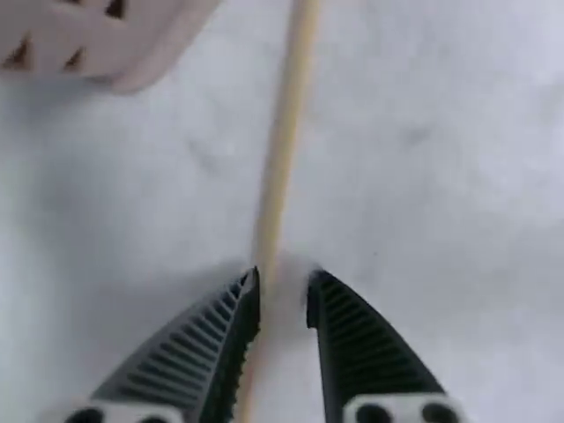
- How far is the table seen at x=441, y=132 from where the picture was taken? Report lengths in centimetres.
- 12 centimetres
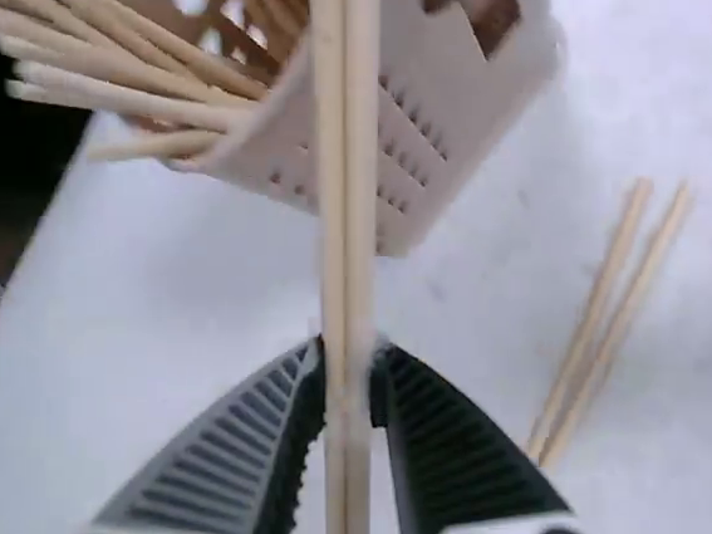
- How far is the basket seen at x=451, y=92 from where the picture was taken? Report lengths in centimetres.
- 24 centimetres
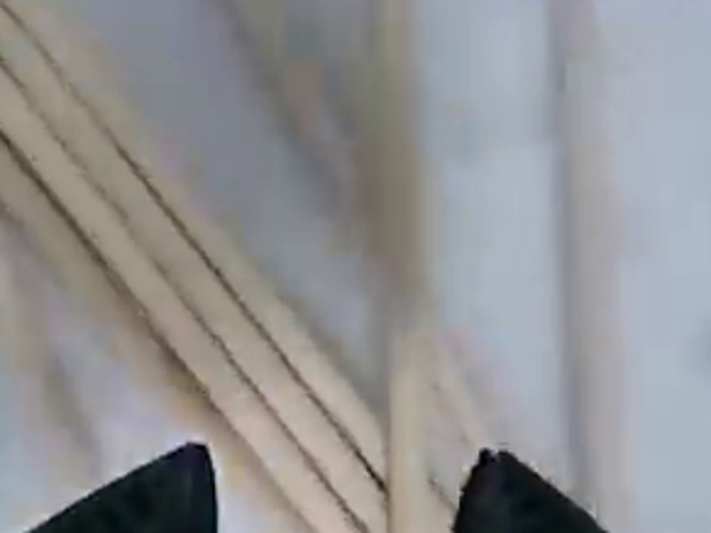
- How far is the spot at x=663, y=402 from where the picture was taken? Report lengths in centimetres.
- 18 centimetres
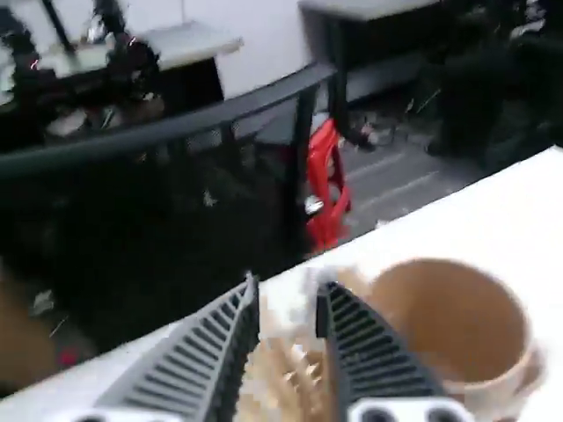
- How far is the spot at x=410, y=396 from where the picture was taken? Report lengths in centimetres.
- 8 centimetres
